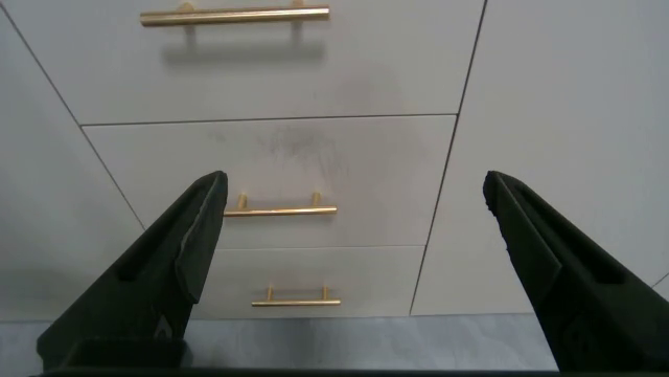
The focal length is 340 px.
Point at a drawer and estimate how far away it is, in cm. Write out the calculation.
Position in the image: (374, 62)
Opposite edges: (41, 62), (468, 62)
Apparent span = 468 - 41 = 427 px
Actual span ≈ 36.9 cm
Distance = focal length · actual span / apparent span = 340 · 36.9 / 427 = 29.4 cm
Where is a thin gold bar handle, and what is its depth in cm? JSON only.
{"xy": [189, 16], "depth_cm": 24.0}
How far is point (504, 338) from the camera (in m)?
0.69
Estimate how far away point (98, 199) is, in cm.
41.5
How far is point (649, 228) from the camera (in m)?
0.47
